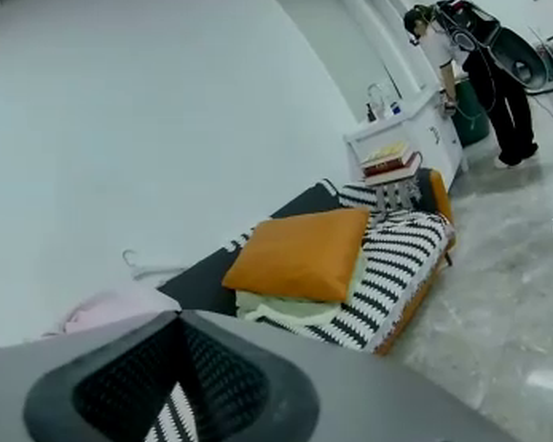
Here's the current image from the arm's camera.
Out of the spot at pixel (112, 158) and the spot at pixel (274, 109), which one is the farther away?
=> For the spot at pixel (112, 158) versus the spot at pixel (274, 109), the deeper object is the spot at pixel (274, 109).
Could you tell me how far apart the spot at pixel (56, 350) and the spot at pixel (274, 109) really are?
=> The distance separating the spot at pixel (56, 350) and the spot at pixel (274, 109) is roughly 156.9cm.
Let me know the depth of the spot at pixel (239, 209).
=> Measured from the camera, the spot at pixel (239, 209) is 125.5cm away.
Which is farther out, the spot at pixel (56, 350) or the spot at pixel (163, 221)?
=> Of the pair the spot at pixel (56, 350) and the spot at pixel (163, 221), the one farther out is the spot at pixel (163, 221).
